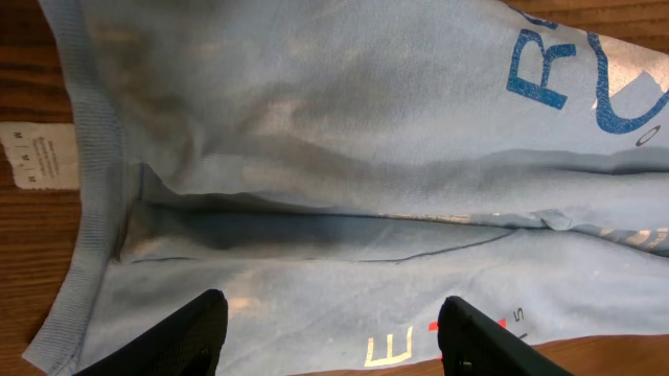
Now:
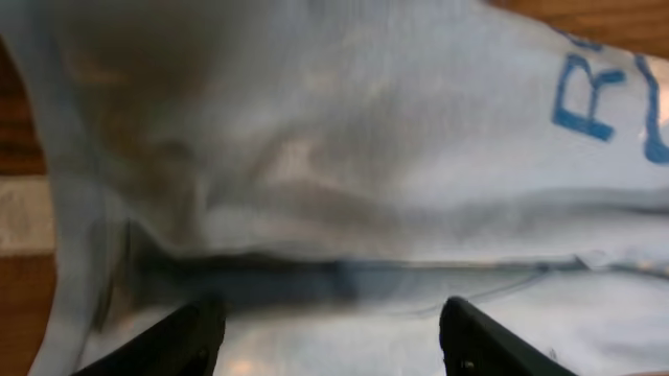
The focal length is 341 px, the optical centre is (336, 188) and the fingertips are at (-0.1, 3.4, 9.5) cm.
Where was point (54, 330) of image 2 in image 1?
[79, 259]
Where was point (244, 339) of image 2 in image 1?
[240, 278]
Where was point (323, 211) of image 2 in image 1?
[305, 164]
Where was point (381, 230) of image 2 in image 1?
[357, 183]
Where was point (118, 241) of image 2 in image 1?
[133, 181]
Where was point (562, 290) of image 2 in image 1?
[529, 249]
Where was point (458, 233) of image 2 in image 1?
[428, 190]
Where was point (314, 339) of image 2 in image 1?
[302, 280]
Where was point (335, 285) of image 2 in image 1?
[320, 231]
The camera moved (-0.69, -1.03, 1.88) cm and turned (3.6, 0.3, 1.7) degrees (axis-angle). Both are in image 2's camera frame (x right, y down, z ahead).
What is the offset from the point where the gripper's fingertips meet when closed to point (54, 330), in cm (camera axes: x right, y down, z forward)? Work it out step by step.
In image 1: (79, 259)
Lens distortion: small
Corrected for the turn = (79, 259) rotated by (-3.6, -0.3, -1.7) degrees = (75, 290)
Shift in y = 290 - 330 = -40 px
Pixels from centre = 290 - 188 = 102 px
Depth = (focal length · move down - pixels from centre · move ahead) / shift = (341 · (-1.03) - 102 · 1.88) / (-40) = (-351.23 - 191.76) / (-40) = -542.99 / (-40) = 13.6 cm
Right of the camera ≈ -11.4 cm
Down from the camera ≈ 5.7 cm
Offset = (right, down, depth) - fingertips = (-11.4, 5.7, 13.6) - (-0.1, 3.4, 9.5) = (-11.3, 2.3, 4.1) cm
Would the fingertips close on that exact spot? no
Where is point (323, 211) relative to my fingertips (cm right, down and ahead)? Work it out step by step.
In image 1: (305, 164)
Lens distortion: small
Corrected for the turn = (305, 164) rotated by (-3.6, -0.3, -1.7) degrees = (303, 186)
Shift in y = 186 - 211 = -25 px
Pixels from centre = 186 - 188 = -2 px
Depth = (focal length · move down - pixels from centre · move ahead) / shift = (341 · (-1.03) - (-2) · 1.88) / (-25) = (-351.23 - (-3.76)) / (-25) = -347.47 / (-25) = 13.9 cm
Right of the camera = (x - centre x) · depth / focal length = (323 - 336) · 13.9 / 341 = -0.5 cm
Down from the camera = (y - centre y) · depth / focal length = (211 - 188) · 13.9 / 341 = 0.9 cm
Offset = (right, down, depth) - fingertips = (-0.5, 0.9, 13.9) - (-0.1, 3.4, 9.5) = (-0.4, -2.5, 4.4) cm
Would the fingertips close on that exact spot? no
